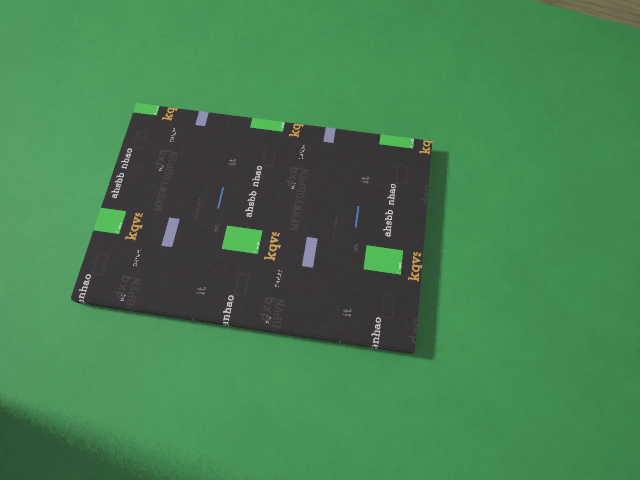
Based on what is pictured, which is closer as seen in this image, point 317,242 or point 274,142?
point 317,242

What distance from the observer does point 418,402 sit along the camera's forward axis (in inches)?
10.45

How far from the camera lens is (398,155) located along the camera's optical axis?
30.8 cm

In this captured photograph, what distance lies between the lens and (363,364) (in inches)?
10.73

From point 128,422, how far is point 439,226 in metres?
0.212

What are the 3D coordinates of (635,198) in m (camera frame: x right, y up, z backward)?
(0.200, 0.026, -0.307)

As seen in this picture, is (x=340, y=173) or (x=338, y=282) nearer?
(x=338, y=282)

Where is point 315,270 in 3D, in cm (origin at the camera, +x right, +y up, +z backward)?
(-0.3, -1.8, -28.2)

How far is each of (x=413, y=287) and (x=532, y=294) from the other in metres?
0.072

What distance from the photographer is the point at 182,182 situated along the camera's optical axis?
302 millimetres

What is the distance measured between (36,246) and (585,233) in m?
0.338

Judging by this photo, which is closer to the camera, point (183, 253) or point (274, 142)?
point (183, 253)

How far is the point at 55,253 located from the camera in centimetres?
29.6

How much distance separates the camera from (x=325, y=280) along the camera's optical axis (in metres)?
0.280

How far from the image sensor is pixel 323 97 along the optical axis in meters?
0.335

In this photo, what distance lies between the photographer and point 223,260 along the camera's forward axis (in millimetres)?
284

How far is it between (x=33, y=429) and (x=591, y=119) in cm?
39.1
